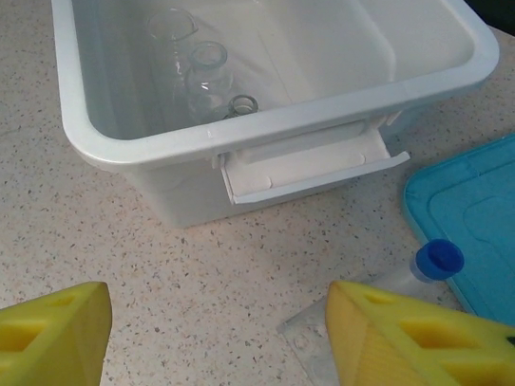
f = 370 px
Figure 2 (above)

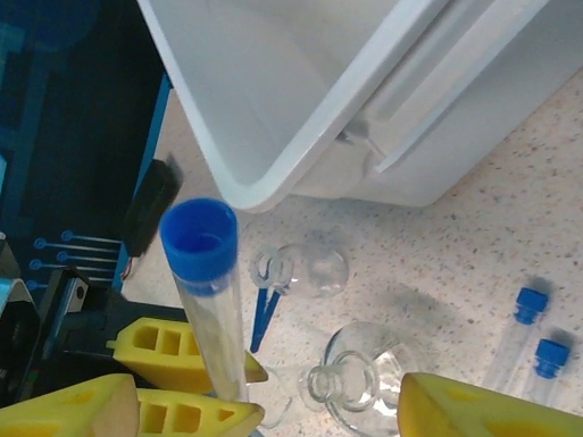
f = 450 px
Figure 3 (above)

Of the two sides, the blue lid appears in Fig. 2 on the right.
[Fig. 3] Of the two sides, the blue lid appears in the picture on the right.
